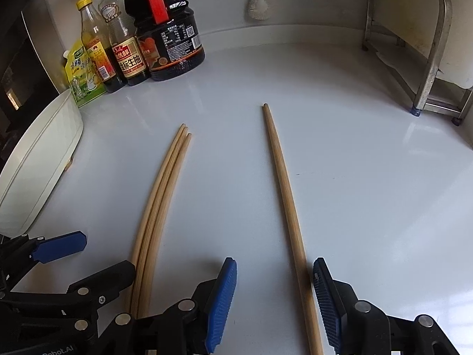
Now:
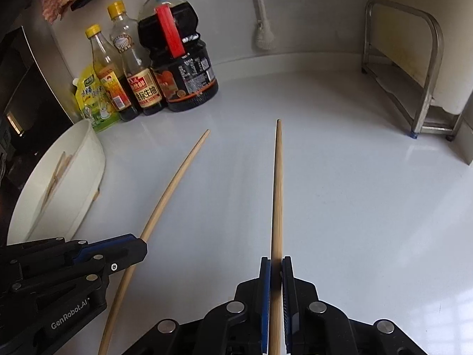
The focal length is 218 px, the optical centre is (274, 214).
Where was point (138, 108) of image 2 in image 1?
[123, 79]
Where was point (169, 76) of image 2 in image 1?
[151, 43]
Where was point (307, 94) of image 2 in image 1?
[298, 64]
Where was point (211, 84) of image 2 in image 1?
[196, 52]
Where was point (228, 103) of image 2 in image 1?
[212, 71]
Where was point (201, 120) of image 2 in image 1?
[180, 87]
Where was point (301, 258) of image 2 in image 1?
[261, 241]
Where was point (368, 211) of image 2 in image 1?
[354, 189]
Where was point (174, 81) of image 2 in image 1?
[156, 48]
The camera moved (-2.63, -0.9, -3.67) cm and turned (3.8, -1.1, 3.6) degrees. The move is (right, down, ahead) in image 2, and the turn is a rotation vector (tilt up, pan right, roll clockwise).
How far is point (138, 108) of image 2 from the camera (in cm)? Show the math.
Match in image 1: (123, 79)
Lens distortion: too large to triangulate
Estimated depth: about 35.5 cm
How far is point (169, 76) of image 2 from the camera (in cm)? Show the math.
Match in image 1: (151, 43)
Lens distortion: too large to triangulate
Estimated depth: about 26.3 cm
